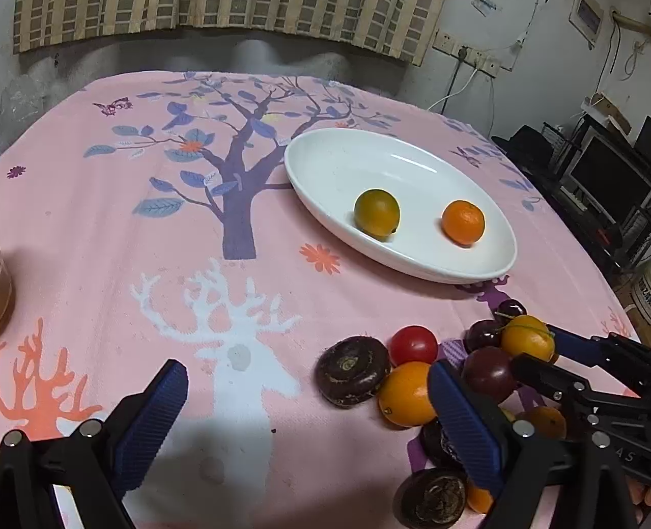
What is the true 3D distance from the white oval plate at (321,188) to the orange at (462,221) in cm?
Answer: Straight line: 14 cm.
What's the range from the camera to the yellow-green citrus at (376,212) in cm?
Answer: Somewhere near 25 cm.
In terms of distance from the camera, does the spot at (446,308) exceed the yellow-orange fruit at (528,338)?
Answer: Yes
